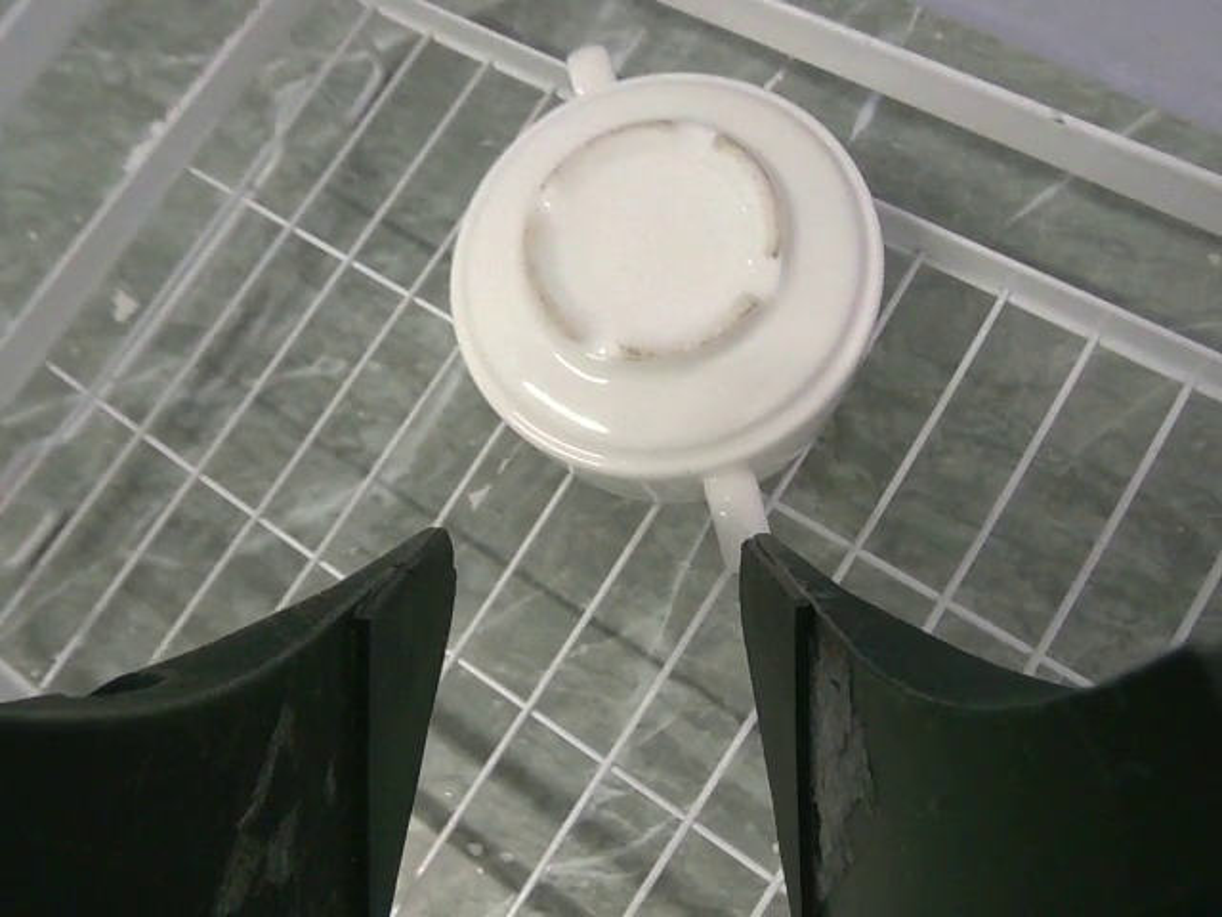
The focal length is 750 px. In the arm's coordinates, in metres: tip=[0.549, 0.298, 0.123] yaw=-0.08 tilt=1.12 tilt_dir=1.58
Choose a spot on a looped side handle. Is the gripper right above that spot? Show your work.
Looped side handle: at (732, 491)
Going straight down, the gripper lands at: (669, 576)
Error right in the picture: about 0.023 m
Error up in the picture: about 0.014 m
Picture right, in the arm's axes = (cos(yaw), sin(yaw)) = (cos(-0.08), sin(-0.08)) = (0.997, -0.080)
Picture up, in the arm's axes = (-sin(yaw), cos(yaw)) = (0.080, 0.997)
Move = error right * picture right + error up * picture up = 0.023 * (0.997, -0.080) + 0.014 * (0.080, 0.997) = (0.024, 0.012) m
Target = tip + move = (0.549, 0.298) + (0.024, 0.012) = (0.573, 0.310) m
Distance to move = sqrt(0.024^2 + 0.012^2) = 0.027 m
Lined up (within 0.02 m)? 0.027 >= 0.02, so no
